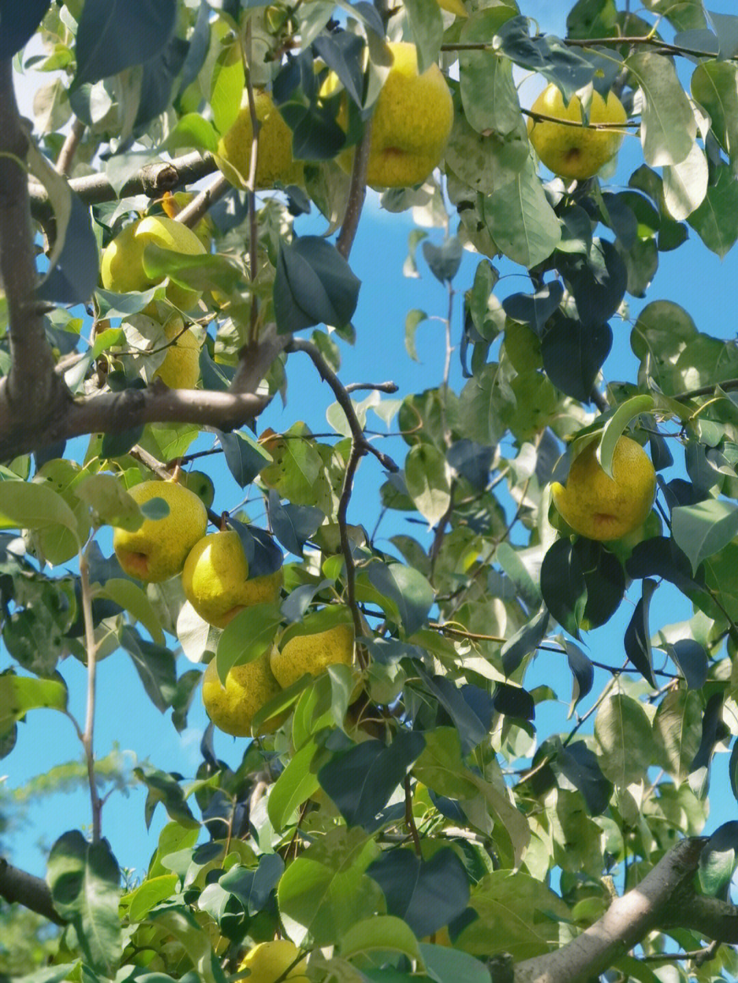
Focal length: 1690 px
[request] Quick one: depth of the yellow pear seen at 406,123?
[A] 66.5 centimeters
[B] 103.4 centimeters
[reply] [B] 103.4 centimeters
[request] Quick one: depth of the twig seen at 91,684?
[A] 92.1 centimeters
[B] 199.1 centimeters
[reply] [A] 92.1 centimeters
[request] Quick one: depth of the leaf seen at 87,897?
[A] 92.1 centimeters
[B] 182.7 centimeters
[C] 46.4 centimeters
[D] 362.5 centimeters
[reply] [A] 92.1 centimeters
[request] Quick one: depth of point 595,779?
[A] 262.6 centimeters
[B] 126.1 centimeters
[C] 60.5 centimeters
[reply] [B] 126.1 centimeters
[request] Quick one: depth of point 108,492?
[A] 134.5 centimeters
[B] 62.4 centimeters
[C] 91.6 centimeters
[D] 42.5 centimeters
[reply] [C] 91.6 centimeters
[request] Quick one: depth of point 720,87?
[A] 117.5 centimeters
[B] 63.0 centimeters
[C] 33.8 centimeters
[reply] [A] 117.5 centimeters
